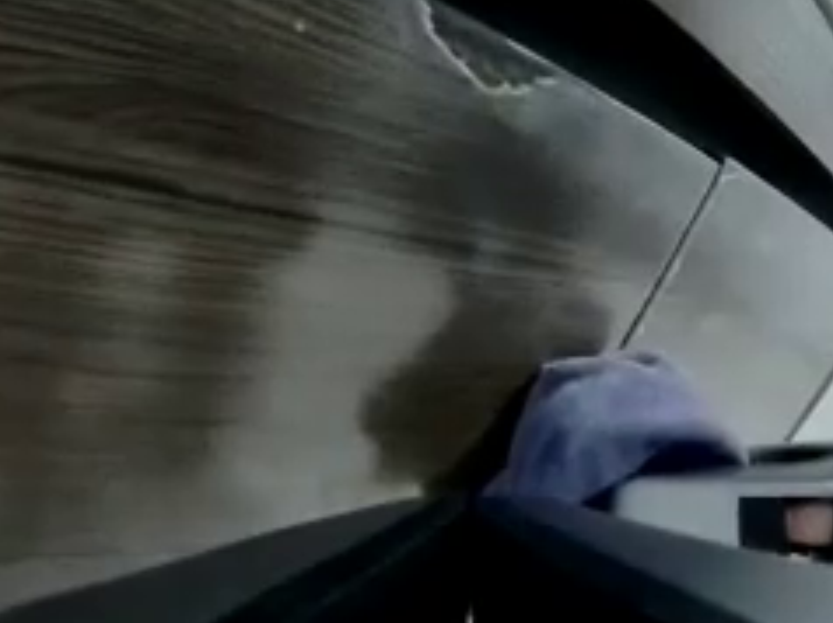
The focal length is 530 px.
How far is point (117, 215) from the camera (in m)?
0.104
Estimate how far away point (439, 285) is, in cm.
15.7
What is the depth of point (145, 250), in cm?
11.0
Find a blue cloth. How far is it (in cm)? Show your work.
Pixel: (617, 414)
Edge pixels: (616, 355), (616, 484)
Size in pixels = 484 - 355 = 129 px
Real size ~ 4.5 cm
Distance from the camera = focal length * real size / size in pixels = 530 * 4.5 / 129 = 18.5 cm
